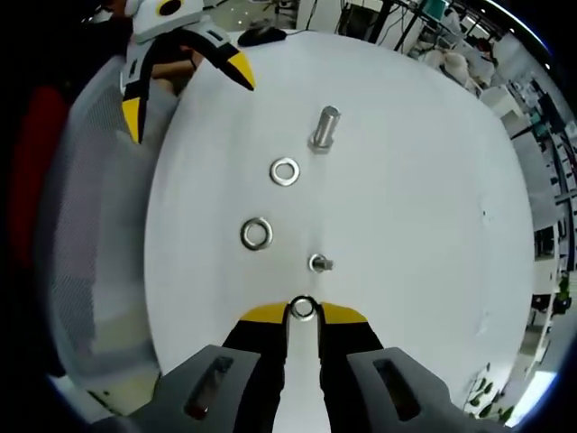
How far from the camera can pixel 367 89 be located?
0.899 feet

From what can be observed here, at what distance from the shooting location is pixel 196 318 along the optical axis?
185 mm

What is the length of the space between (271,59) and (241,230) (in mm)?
333

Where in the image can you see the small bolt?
(320, 262)

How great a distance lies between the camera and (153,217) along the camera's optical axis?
8.02 inches

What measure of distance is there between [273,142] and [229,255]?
15.1 centimetres

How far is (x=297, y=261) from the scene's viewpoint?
0.208m

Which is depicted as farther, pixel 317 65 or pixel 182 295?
pixel 317 65

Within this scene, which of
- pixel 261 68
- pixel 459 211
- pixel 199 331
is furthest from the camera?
pixel 261 68

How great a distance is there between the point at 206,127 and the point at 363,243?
26.7 centimetres

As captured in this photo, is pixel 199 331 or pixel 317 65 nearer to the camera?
pixel 199 331

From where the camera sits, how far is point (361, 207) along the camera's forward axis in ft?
0.743

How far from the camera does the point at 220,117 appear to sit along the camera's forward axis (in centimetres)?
23.8

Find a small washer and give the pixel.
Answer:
(304, 301)

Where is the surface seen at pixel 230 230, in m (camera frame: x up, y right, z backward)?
(-0.013, -0.074, -0.209)

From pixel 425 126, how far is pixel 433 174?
107 mm

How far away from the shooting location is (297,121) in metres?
0.244

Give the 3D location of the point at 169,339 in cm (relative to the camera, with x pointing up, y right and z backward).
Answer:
(-16.0, -16.7, -17.4)

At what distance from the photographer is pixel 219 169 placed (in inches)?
8.76
